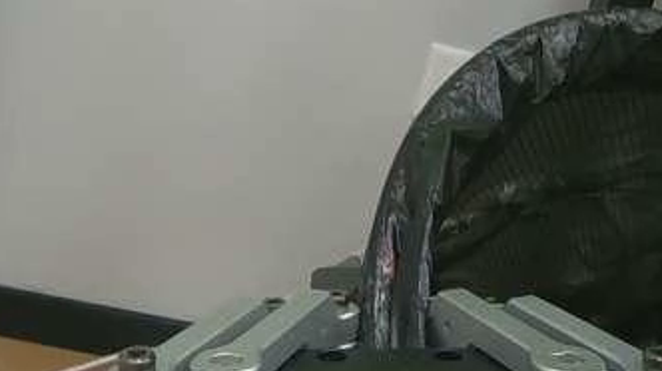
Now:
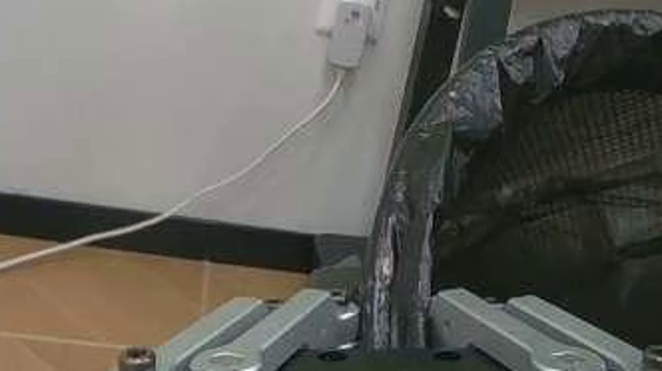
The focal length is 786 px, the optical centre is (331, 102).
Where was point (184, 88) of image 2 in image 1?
[246, 180]
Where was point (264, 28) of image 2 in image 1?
[349, 114]
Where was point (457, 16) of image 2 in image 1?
hidden
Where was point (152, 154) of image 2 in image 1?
[202, 256]
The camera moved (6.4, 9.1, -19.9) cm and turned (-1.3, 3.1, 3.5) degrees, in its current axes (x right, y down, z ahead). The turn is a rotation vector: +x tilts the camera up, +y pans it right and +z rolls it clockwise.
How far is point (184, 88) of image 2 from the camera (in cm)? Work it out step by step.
In image 1: (246, 180)
Lens distortion: small
With the camera's turn undone = (246, 180) rotated by (1.3, -3.1, -3.5) degrees = (207, 169)
Disparity in y = 169 − 88 = 81 px
Pixels from centre = 169 − 102 = 67 px
Depth = (focal length × move down − pixels from centre × move ahead) / disparity = (786 × 9.1 − 67 × (-19.9)) / 81 = (7152.6 − (-1333.3)) / 81 = 8485.9 / 81 = 104.8 cm
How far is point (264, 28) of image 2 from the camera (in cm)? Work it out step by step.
In image 1: (349, 114)
Lens distortion: small
With the camera's turn undone = (349, 114) rotated by (1.3, -3.1, -3.5) degrees = (307, 96)
Disparity in y = 96 − 28 = 68 px
Pixels from centre = 96 − 102 = -6 px
Depth = (focal length × move down − pixels from centre × move ahead) / disparity = (786 × 9.1 − (-6) × (-19.9)) / 68 = (7152.6 − 119.4) / 68 = 7033.2 / 68 = 103.4 cm
